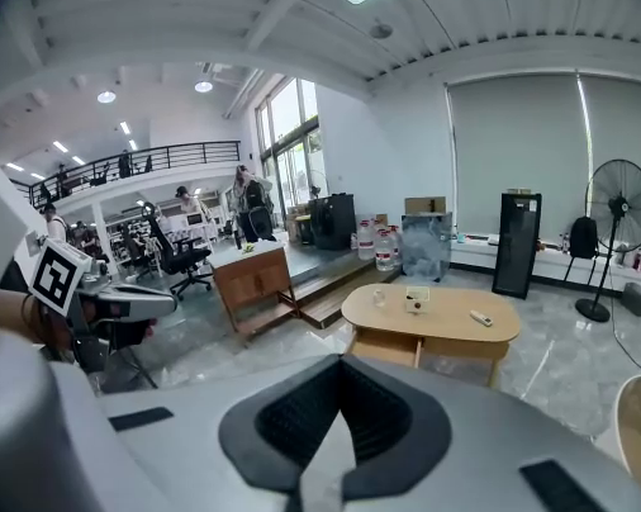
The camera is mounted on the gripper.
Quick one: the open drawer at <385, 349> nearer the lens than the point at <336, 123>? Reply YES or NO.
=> YES
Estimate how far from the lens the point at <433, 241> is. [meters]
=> Roughly 2.011 m from the viewpoint.
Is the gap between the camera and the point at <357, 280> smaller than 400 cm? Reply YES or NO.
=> YES
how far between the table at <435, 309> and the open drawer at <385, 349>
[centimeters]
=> It's about 35.8 cm.
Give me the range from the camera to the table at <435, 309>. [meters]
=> It's about 0.937 m away.
